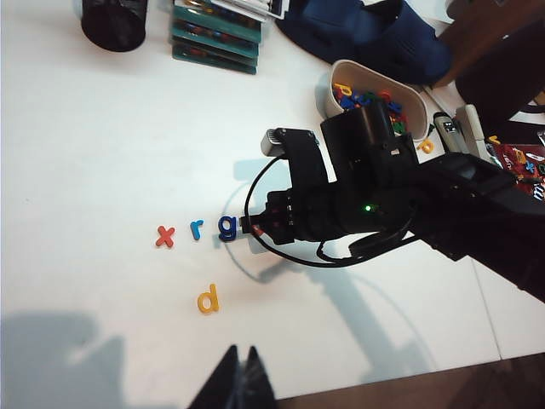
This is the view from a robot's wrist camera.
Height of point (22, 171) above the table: 0in
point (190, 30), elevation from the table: 1in
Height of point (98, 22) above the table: 1in
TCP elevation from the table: 14in
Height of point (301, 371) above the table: 0in
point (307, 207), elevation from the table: 5in
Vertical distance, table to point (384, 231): 8in
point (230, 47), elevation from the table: 1in
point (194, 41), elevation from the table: 1in
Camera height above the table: 18in
